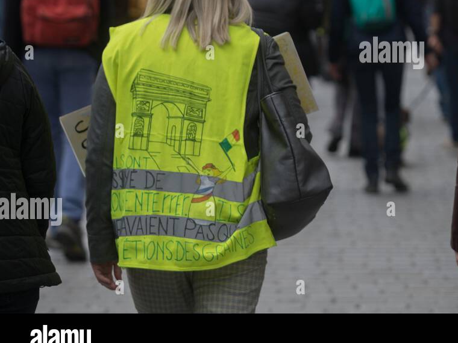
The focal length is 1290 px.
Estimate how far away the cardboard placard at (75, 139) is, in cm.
432.8
